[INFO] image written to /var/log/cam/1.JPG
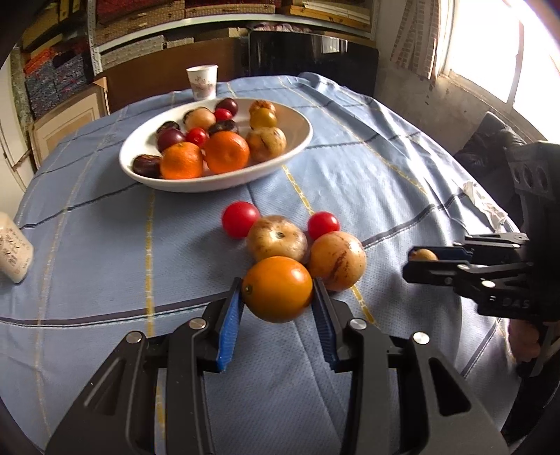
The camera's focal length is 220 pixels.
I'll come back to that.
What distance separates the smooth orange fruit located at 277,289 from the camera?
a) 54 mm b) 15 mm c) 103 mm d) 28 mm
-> c
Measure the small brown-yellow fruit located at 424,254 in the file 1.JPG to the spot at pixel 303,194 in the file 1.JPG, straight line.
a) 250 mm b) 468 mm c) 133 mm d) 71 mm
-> c
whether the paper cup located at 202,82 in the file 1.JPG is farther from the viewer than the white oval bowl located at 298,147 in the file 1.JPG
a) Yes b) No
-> a
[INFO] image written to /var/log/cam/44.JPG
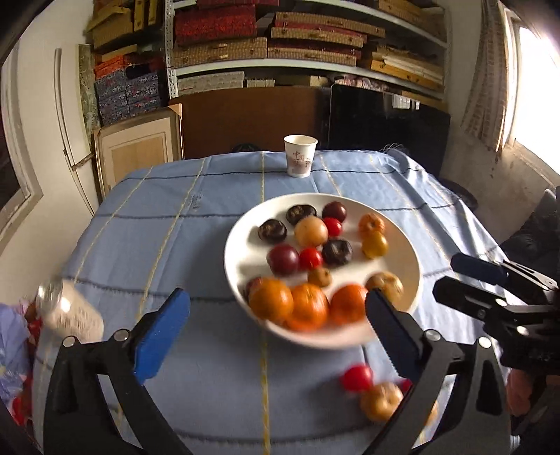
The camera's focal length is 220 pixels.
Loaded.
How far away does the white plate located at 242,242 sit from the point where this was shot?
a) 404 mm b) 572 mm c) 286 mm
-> c
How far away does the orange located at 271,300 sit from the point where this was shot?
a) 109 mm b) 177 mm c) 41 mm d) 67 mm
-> b
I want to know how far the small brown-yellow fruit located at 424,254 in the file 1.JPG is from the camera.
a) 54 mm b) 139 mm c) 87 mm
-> b
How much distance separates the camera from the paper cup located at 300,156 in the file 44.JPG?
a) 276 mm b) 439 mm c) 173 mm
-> b
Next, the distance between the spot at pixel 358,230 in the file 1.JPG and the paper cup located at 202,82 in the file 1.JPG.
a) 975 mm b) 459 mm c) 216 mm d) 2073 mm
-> b
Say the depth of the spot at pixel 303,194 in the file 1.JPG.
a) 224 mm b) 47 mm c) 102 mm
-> a
